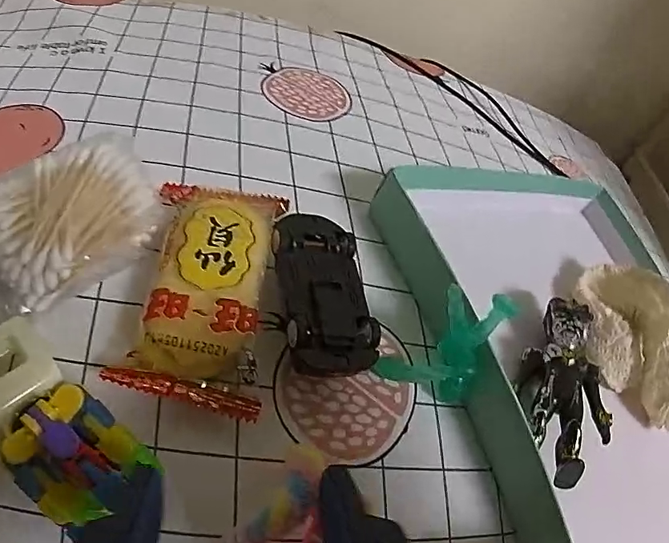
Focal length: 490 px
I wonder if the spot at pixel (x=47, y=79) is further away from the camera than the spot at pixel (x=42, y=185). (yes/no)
Yes.
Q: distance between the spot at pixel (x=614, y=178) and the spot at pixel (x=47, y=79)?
534 mm.
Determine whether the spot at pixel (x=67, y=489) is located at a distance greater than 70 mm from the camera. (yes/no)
Yes.
